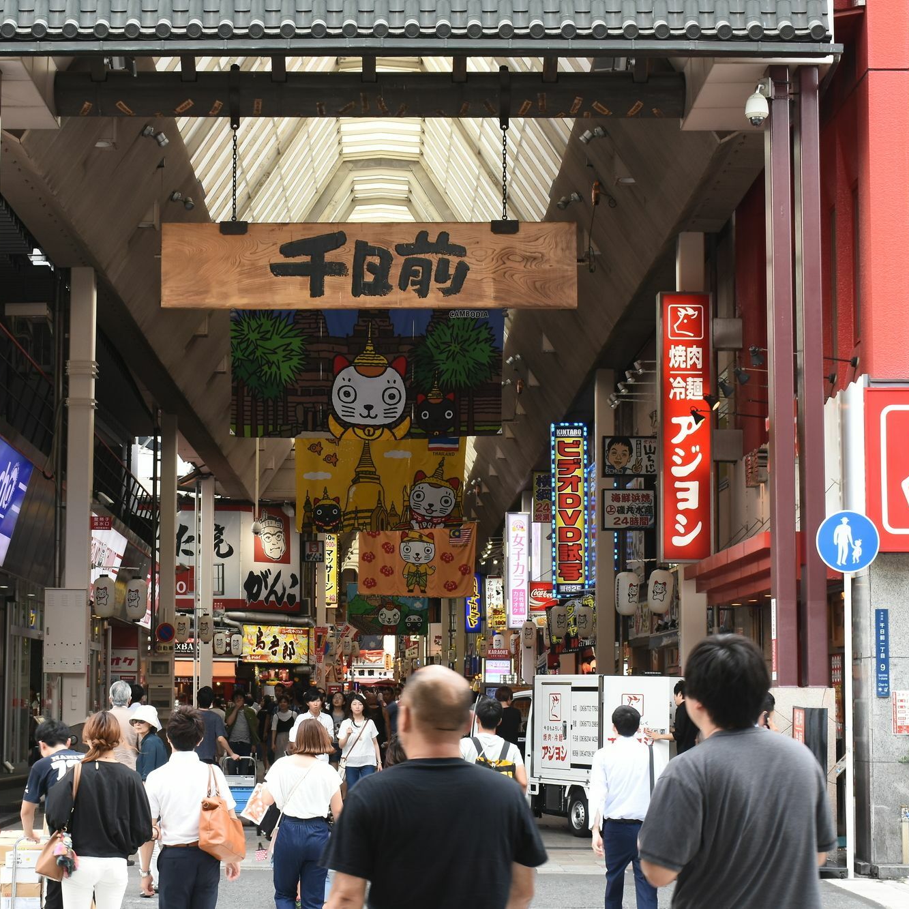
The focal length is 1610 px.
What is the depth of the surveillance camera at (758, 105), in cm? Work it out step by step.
Endpoints: (757, 85), (757, 126)
Real size ≈ 34.6 cm
Size in pixels = 126 − 85 = 41 px
Depth = focal length × real size ÷ size in pixels = 1610 × 34.6 ÷ 41 = 1358.7 cm
